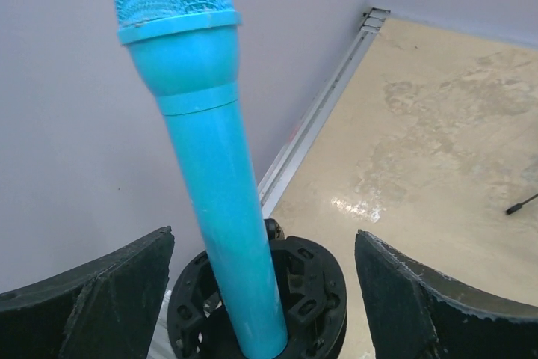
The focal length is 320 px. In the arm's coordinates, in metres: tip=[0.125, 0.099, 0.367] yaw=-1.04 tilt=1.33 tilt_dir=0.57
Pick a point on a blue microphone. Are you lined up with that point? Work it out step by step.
Blue microphone: at (214, 172)
Going straight down, the gripper lands at: (269, 242)
Error right in the image ≈ -0.017 m
Error up in the image ≈ 0.019 m
Image right, in the arm's axes = (cos(yaw), sin(yaw)) = (cos(-1.04), sin(-1.04)) = (0.506, -0.862)
Image up, in the arm's axes = (-sin(yaw), cos(yaw)) = (0.862, 0.506)
Move = error right × image right + error up × image up = -0.017 × (0.506, -0.862) + 0.019 × (0.862, 0.506) = (0.008, 0.024) m
Target = tip + move = (0.125, 0.099) + (0.008, 0.024) = (0.133, 0.123) m
Length of the move = √(0.008² + 0.024²) = 0.025 m
Lined up (within 0.02 m)? 0.025 ≥ 0.02, so no
